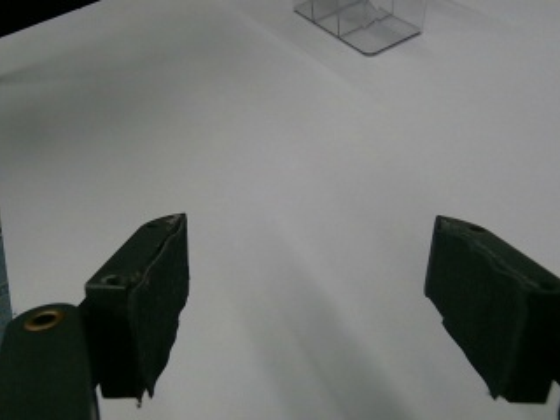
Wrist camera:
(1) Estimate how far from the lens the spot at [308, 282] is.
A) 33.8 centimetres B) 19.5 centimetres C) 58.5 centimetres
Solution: B
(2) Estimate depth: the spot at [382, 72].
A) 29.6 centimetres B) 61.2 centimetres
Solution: A
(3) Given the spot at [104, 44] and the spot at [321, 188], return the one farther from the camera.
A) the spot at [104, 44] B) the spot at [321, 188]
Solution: A
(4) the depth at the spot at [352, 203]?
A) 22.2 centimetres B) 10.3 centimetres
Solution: A
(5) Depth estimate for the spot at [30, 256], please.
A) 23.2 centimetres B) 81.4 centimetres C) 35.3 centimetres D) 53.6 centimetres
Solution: A
